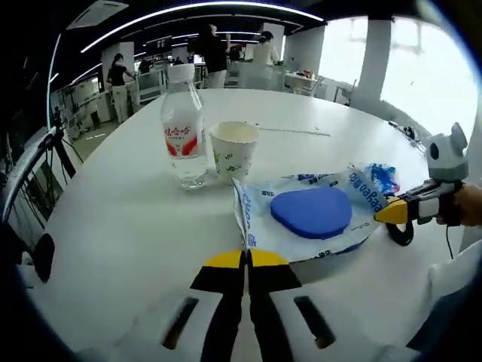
Figure out the length of the paper cup.
[1] 7 inches [2] 4 inches
2

How wide does the paper cup measure?
[1] 2 inches [2] 1 inch
1

